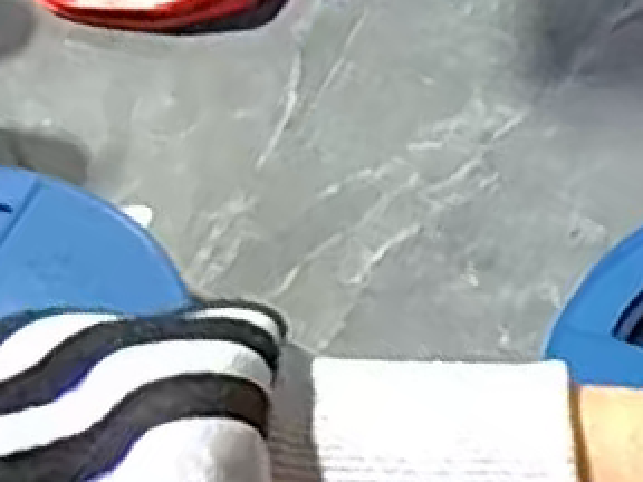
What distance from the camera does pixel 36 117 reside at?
42.21 inches

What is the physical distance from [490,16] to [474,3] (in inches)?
0.76

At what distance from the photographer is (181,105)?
1056 mm

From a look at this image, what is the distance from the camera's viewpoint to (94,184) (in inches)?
39.91

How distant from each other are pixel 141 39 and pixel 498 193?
32.8cm

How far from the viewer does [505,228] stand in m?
0.955

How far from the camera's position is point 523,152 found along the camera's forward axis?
1.001 m

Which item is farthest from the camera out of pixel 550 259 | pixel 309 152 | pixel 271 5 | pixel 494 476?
pixel 271 5

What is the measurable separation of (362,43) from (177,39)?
0.144 metres

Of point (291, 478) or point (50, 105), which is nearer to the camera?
point (291, 478)

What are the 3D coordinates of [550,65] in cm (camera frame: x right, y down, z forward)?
(17.0, -13.0, 106.3)

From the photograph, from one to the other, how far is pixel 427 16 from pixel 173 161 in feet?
0.785

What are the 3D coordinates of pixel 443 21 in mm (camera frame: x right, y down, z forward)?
(94, -170, 1107)

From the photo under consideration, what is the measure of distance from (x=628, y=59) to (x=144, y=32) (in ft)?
1.237

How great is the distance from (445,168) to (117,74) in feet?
0.885

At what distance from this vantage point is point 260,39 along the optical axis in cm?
111.2

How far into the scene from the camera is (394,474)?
0.859ft

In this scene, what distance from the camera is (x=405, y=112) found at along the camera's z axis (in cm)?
104.1

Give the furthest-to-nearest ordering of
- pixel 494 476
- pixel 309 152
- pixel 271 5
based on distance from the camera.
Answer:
pixel 271 5
pixel 309 152
pixel 494 476

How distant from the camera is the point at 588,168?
0.982 meters

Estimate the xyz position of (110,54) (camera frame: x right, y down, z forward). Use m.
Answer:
(-0.163, -0.144, 1.113)

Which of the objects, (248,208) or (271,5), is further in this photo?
(271,5)
